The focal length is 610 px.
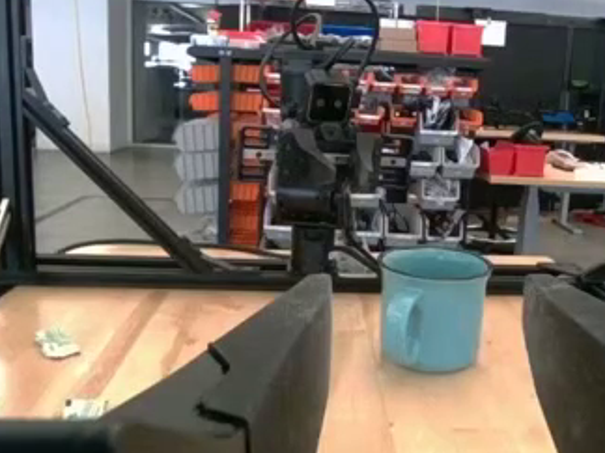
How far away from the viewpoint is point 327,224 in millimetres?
766

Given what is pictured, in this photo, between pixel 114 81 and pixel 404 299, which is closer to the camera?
pixel 404 299

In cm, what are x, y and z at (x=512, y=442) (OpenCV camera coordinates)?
(16.2, 16.7, 45.6)

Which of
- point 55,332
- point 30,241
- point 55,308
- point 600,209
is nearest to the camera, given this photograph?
point 55,332

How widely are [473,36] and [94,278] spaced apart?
2.199m

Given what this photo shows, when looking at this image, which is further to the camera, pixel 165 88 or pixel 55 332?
pixel 165 88

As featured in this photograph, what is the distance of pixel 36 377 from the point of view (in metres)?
0.551

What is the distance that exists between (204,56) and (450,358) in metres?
2.581

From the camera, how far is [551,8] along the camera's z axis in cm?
507.9

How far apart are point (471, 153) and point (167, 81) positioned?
3800 mm

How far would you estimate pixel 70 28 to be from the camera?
5.472m

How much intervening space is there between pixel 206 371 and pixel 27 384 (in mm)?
531

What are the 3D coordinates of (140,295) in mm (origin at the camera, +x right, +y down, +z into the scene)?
(-190, 81, 746)

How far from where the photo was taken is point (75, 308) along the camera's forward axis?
2.311 feet

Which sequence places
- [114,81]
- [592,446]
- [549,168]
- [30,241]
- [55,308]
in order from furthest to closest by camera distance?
[114,81] → [549,168] → [30,241] → [55,308] → [592,446]

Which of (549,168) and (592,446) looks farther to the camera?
(549,168)

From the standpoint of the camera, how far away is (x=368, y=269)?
0.792m

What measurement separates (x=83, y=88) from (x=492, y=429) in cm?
563.1

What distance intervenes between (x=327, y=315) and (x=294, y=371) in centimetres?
2.2

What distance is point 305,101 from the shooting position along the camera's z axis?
24.62 inches

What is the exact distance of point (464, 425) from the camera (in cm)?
47.9

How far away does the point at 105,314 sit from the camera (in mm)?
688

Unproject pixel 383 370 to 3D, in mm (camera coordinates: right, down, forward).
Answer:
(78, 135, 569)
